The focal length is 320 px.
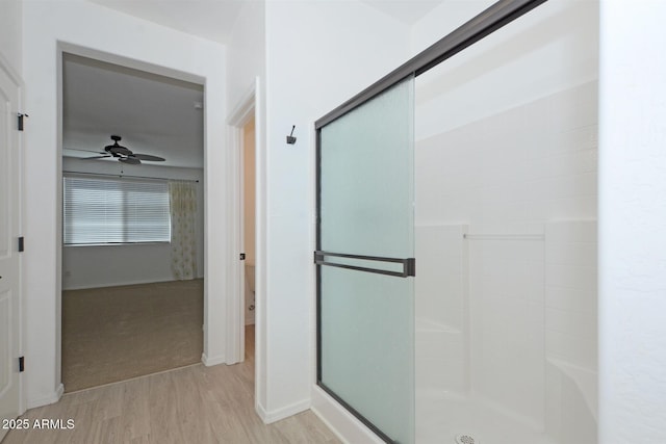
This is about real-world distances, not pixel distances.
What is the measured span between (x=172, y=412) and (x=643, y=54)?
257 cm

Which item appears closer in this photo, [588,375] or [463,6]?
[588,375]

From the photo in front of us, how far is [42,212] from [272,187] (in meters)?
1.53

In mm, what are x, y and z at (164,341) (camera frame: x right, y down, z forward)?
(-1687, 1201, 3174)

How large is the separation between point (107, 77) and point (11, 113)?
155cm

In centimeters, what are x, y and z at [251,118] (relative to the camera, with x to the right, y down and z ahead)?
(-65, -82, 250)

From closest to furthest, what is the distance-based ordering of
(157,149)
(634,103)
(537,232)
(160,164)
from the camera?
(634,103) < (537,232) < (157,149) < (160,164)

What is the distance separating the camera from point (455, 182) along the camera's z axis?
2.12 meters

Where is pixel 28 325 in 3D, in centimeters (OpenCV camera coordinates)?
(-192, 66, 199)

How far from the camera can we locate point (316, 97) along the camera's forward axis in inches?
82.0

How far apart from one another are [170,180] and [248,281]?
14.9 feet

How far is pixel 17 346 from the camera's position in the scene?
6.18ft

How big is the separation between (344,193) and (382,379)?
981 mm

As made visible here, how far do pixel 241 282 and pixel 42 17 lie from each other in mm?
2262

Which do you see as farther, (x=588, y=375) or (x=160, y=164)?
(x=160, y=164)

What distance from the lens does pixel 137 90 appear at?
343cm

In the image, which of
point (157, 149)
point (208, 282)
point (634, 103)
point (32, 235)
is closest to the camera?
point (634, 103)

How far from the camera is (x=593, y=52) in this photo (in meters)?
1.45

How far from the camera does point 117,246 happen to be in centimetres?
657

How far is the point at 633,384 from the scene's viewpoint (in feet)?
1.96

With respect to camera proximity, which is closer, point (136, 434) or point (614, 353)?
point (614, 353)

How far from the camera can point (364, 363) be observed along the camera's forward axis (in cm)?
167

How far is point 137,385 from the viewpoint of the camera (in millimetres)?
2295
